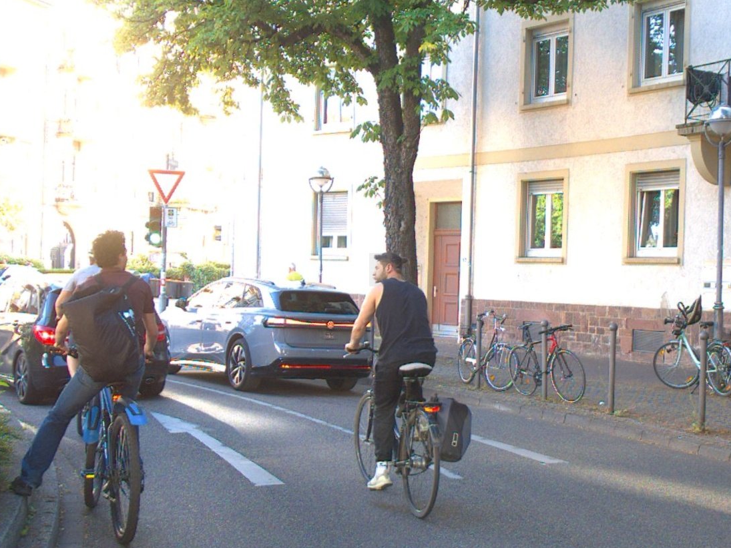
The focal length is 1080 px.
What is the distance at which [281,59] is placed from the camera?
21.8 metres

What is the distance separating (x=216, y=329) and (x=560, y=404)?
17.6 feet

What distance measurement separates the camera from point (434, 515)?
7.19m

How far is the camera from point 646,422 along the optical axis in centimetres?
1193

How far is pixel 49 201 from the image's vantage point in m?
63.7

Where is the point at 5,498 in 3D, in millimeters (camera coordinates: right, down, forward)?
(-2038, 1213, 6286)

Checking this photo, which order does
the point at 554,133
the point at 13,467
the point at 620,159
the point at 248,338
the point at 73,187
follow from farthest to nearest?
the point at 73,187
the point at 554,133
the point at 620,159
the point at 248,338
the point at 13,467

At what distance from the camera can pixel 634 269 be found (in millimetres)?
19921

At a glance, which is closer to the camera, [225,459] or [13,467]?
[13,467]

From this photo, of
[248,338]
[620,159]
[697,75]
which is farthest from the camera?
[620,159]

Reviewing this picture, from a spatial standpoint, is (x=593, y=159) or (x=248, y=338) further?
(x=593, y=159)

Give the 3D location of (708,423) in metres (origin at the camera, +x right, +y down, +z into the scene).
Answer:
(3.67, 1.53, 11.27)

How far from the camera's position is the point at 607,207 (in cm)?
2045

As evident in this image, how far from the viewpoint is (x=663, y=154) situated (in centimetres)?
1927

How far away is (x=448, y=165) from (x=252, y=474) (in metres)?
16.2

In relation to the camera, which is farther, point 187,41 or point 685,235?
point 187,41

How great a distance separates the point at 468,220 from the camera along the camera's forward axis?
23.7 m

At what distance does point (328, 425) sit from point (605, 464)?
11.0ft

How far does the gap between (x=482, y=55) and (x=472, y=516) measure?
17544mm

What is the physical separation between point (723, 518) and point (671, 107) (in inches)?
517

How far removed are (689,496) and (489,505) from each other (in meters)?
1.70

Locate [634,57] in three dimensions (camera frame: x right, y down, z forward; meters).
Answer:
(5.08, -3.90, 20.06)

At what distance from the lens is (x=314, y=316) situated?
14.8 m
